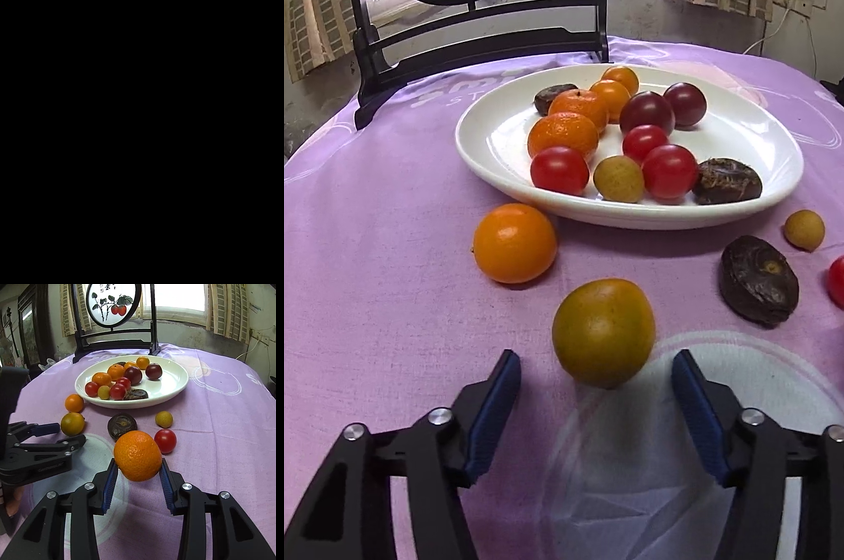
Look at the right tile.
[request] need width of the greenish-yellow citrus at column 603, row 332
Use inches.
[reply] 1.5 in.
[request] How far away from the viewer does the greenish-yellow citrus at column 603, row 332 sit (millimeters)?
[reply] 100 mm.
